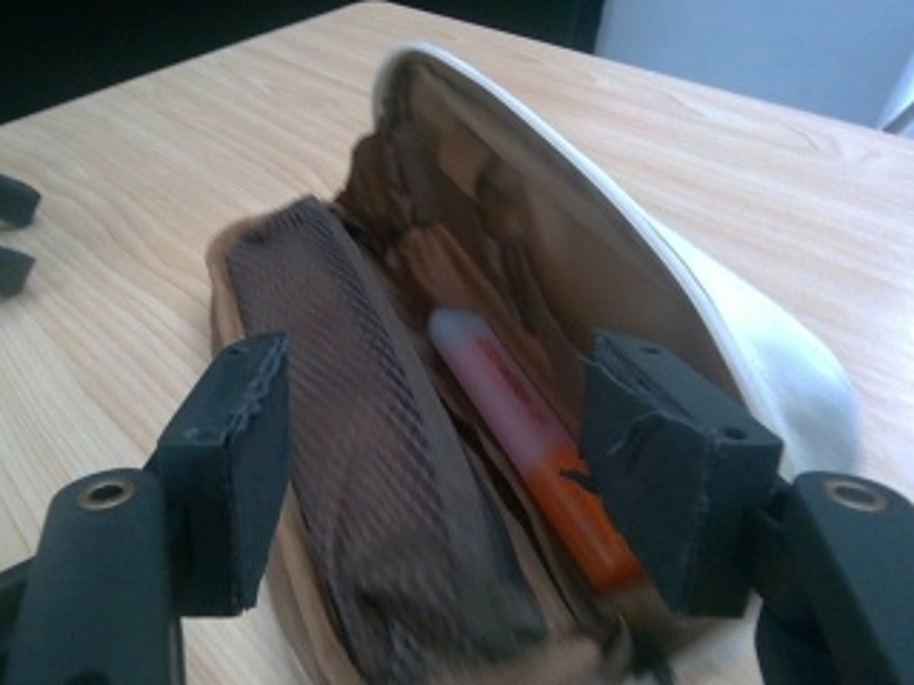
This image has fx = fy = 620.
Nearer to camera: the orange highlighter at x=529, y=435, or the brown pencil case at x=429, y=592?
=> brown pencil case
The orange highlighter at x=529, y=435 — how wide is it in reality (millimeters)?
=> 21
